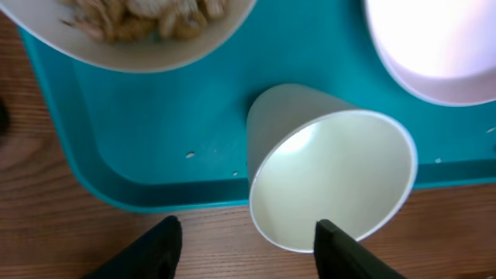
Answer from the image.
### Would an arrow drawn from the gripper pointing away from the white cup seen at (333,151) aim to the left or right?
Left.

### Should a person facing the camera turn left to look at the tray seen at (135,119)?
No.

